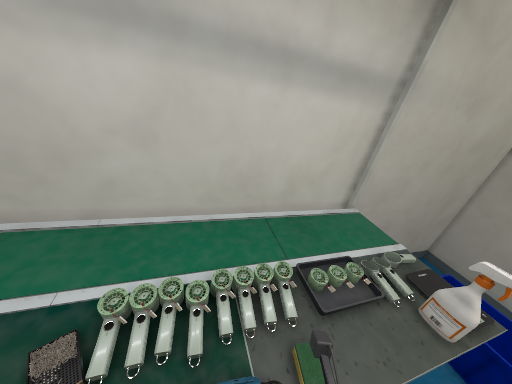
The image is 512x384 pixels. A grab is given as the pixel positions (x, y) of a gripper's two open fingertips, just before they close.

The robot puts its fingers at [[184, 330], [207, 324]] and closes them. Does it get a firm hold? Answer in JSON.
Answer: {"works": true}

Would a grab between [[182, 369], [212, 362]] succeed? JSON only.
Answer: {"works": false, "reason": "slips"}

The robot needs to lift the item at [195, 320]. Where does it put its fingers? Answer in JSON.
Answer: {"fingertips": [[182, 330], [209, 324]]}

